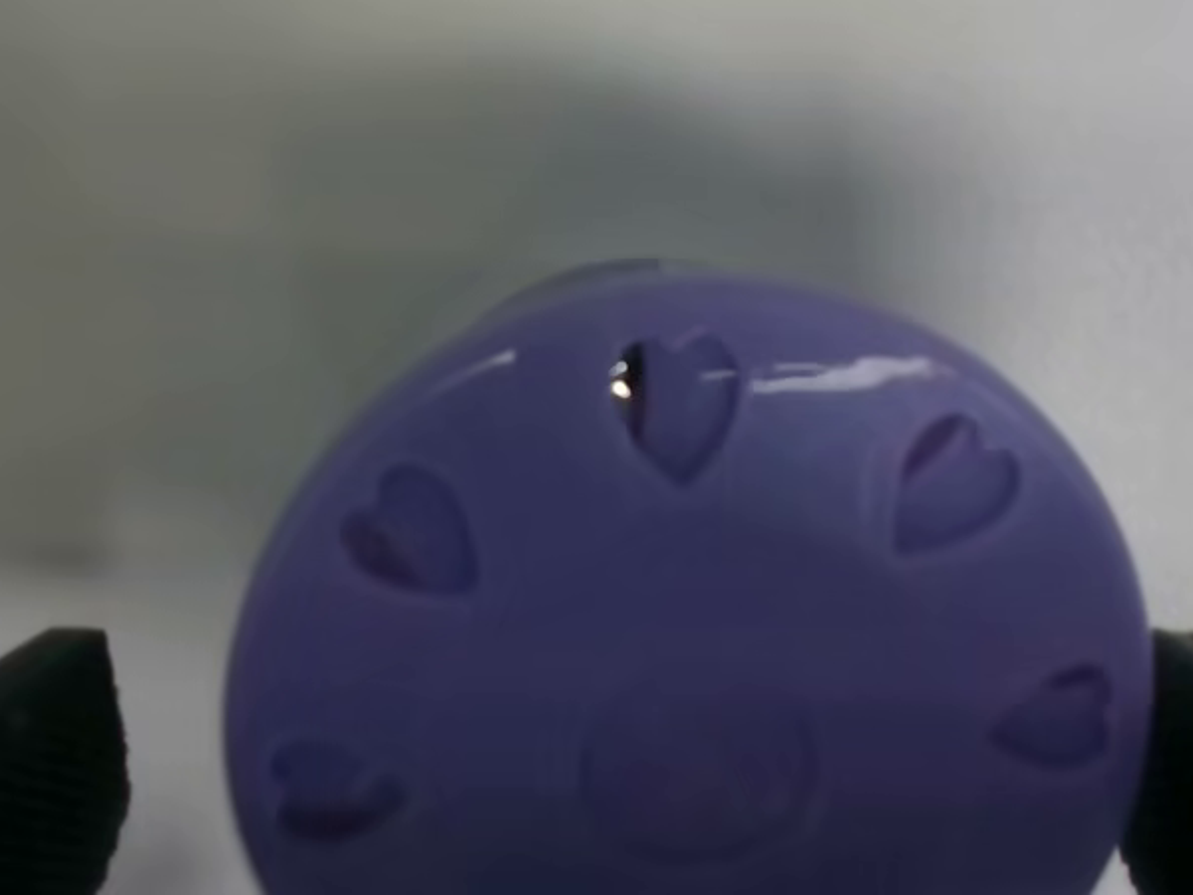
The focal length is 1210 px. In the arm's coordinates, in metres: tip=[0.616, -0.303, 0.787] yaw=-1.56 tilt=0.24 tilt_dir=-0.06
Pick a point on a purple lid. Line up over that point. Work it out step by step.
Purple lid: at (694, 617)
Spot straight below the gripper: (623, 719)
Offset right in the image ≈ 0.002 m
Offset up in the image ≈ 0.019 m
Image right, in the arm's axes = (cos(yaw), sin(yaw)) = (cos(-1.56), sin(-1.56)) = (0.011, -1.000)
Image up, in the arm's axes = (-sin(yaw), cos(yaw)) = (1.000, 0.011)
Move = offset right · image right + offset up · image up = 0.002 · (0.011, -1.000) + 0.019 · (1.000, 0.011) = (0.019, -0.002) m
New position = tip + move = (0.616, -0.303) + (0.019, -0.002) = (0.635, -0.305) m
Distance to move = √(0.019² + (-0.002)²) = 0.019 m
Lined up before moving (within 0.02 m)? 0.019 < 0.02, so yes
